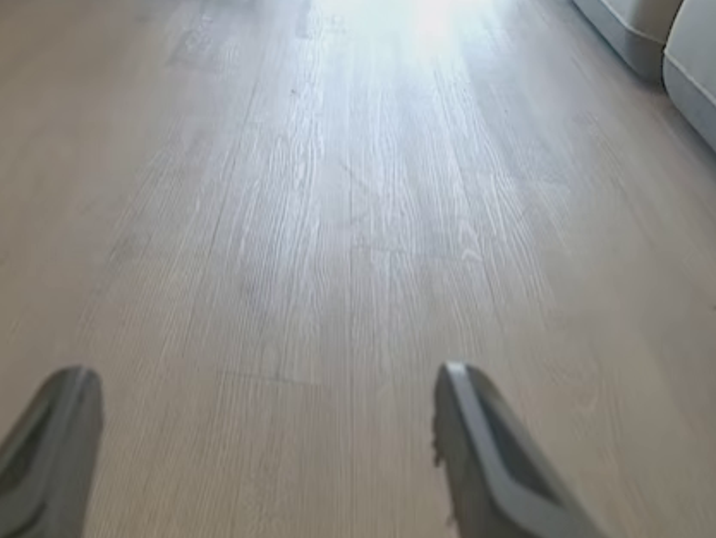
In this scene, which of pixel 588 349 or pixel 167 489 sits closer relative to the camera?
pixel 167 489

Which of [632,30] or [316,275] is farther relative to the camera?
[632,30]

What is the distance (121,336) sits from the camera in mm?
914

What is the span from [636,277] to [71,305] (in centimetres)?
76.1

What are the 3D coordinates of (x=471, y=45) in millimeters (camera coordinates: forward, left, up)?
(2102, -272, 549)

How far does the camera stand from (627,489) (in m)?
0.834

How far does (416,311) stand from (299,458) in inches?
12.11

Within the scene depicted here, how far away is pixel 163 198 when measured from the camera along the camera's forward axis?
1.206 m

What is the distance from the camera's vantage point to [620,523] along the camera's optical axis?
0.791 metres

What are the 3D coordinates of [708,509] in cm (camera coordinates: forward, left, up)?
(82.8, -33.6, -23.3)

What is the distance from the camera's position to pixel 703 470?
0.875 meters

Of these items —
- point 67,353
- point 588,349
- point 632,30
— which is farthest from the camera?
point 632,30

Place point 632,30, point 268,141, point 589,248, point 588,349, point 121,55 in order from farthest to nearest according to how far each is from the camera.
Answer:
1. point 632,30
2. point 121,55
3. point 268,141
4. point 589,248
5. point 588,349

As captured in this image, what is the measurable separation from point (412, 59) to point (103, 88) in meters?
0.733

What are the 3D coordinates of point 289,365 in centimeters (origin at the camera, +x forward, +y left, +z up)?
(91.7, 7.8, -10.6)

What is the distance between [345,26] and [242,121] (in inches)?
28.29

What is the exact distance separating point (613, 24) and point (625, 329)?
4.017 feet

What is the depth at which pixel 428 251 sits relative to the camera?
46.56 inches

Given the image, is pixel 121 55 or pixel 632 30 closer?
pixel 121 55

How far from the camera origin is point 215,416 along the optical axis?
0.825m

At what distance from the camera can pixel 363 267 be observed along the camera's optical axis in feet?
3.661

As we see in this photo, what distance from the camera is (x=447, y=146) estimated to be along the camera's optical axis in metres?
1.514

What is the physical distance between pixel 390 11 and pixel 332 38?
1.103 ft
